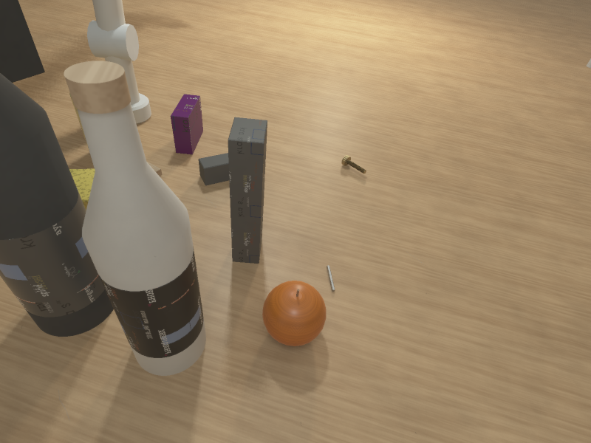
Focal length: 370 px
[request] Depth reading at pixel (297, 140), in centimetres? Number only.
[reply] 73.4
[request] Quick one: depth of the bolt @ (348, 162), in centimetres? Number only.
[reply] 67.7
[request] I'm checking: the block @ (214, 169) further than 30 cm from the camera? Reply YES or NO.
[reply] YES
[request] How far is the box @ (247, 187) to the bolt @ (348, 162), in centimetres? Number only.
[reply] 31.6
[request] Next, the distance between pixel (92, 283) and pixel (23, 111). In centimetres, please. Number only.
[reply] 18.4
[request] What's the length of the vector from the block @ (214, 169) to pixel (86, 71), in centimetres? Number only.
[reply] 39.3
